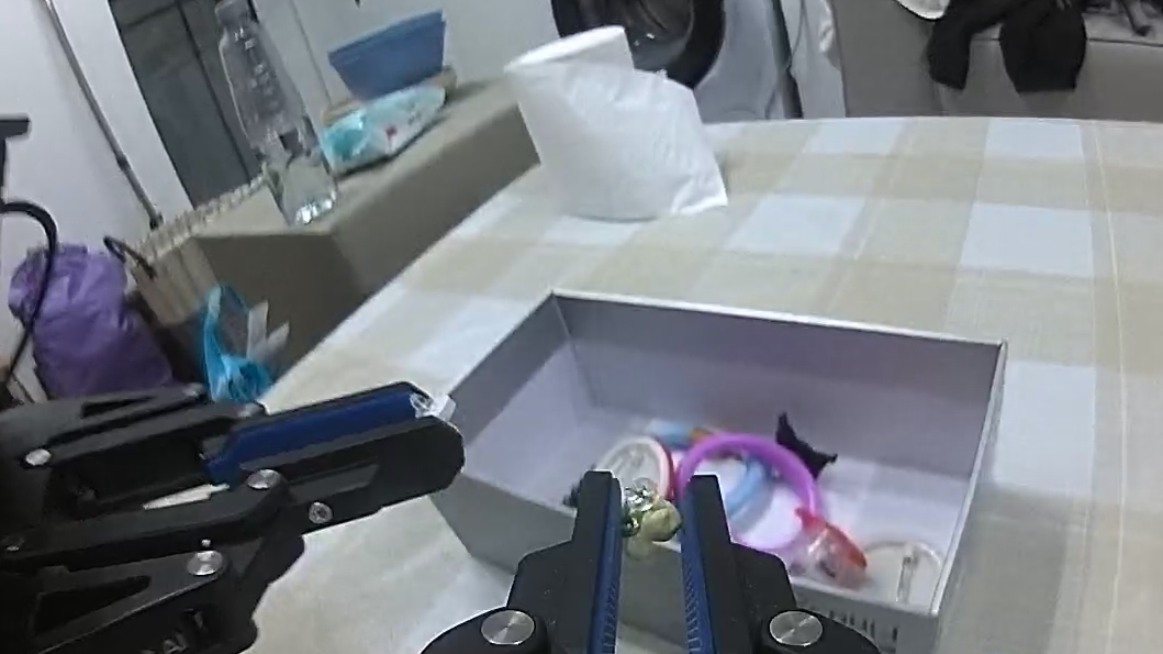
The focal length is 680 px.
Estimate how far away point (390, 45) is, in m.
0.73
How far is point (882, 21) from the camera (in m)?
1.07
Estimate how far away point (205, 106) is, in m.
1.87
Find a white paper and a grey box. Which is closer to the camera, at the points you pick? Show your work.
White paper: at (623, 147), depth: about 46.3 cm
Grey box: at (586, 370), depth: about 28.5 cm
Comparison: 28.5 < 46.3
Closer: grey box
